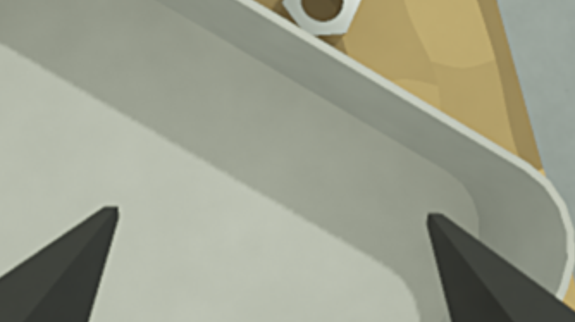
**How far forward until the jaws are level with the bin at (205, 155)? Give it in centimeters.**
12.6 cm

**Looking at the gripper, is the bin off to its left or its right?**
left

